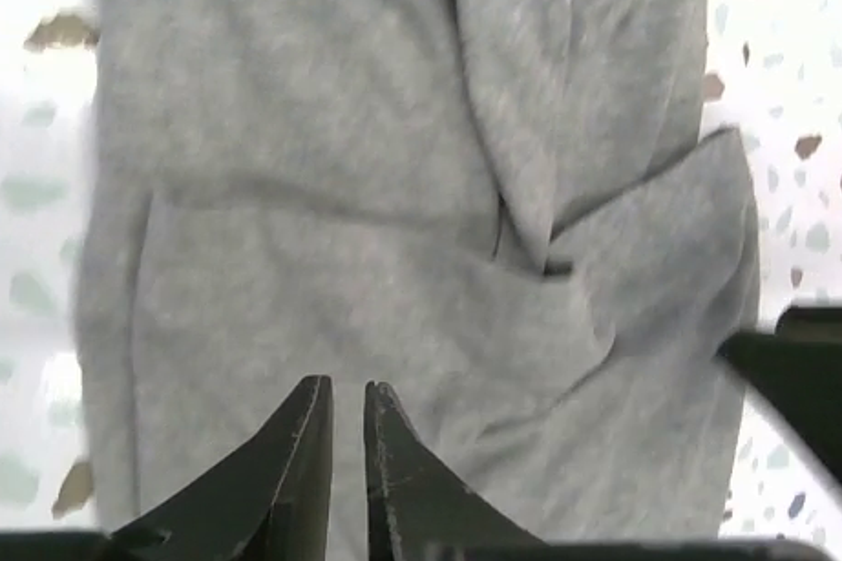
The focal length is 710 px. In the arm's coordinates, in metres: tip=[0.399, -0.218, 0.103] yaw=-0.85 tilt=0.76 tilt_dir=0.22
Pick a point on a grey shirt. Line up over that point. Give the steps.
Grey shirt: at (404, 158)
Spot straight below the gripper: (244, 306)
Error right in the picture ≈ 0.053 m
Error up in the picture ≈ 0.045 m
Picture right, in the arm's axes = (cos(yaw), sin(yaw)) = (cos(-0.85), sin(-0.85)) = (0.660, -0.751)
Picture up, in the arm's axes = (-sin(yaw), cos(yaw)) = (0.751, 0.660)
Move = error right * picture right + error up * picture up = 0.053 * (0.660, -0.751) + 0.045 * (0.751, 0.660) = (0.069, -0.010) m
New position = tip + move = (0.399, -0.218) + (0.069, -0.010) = (0.468, -0.228) m
Length of the move = sqrt(0.069^2 + (-0.010)^2) = 0.070 m
Lined up before the move (within 0.02 m)? 0.070 >= 0.02, so no
